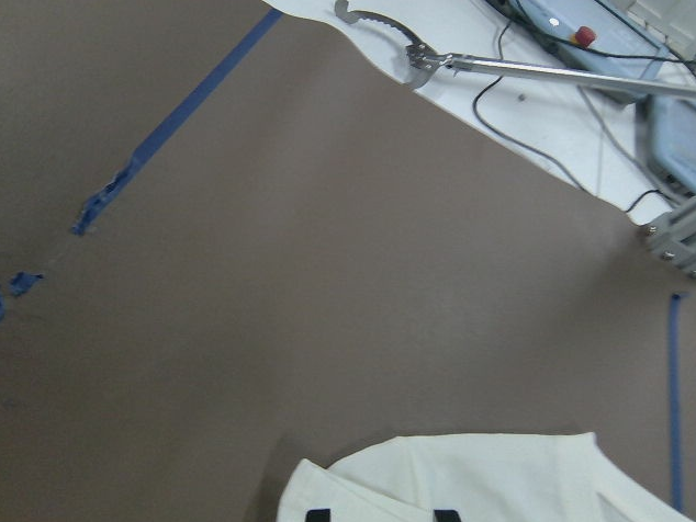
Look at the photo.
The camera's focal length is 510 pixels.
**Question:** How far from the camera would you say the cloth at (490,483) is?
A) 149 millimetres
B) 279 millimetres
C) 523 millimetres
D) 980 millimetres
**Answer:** B

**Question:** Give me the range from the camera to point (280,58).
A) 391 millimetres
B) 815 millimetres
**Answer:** A

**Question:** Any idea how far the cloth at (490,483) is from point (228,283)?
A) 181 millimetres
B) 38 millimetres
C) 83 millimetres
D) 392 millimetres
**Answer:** A

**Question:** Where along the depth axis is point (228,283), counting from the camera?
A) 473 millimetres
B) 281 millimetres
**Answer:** B

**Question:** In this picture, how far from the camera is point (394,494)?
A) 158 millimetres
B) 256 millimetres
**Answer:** B

